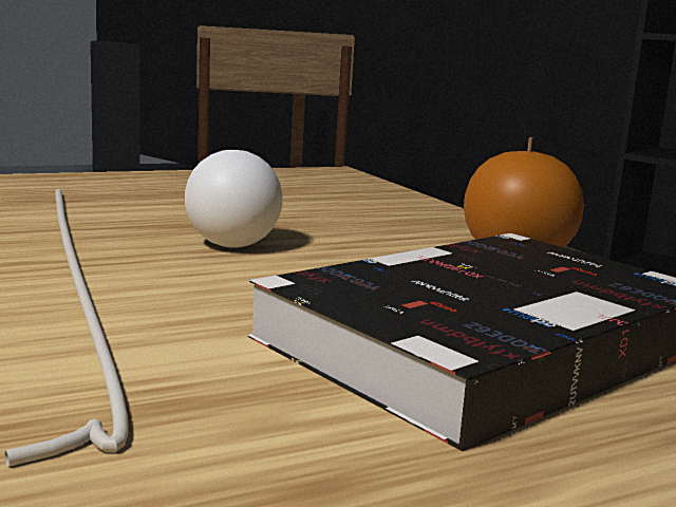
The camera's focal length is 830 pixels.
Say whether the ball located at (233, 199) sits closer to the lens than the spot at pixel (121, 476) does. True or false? False.
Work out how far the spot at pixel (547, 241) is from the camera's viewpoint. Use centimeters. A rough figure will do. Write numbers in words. Fifty-five centimetres.
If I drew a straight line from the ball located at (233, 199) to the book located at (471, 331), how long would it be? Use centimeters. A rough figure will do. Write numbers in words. Twenty-three centimetres.
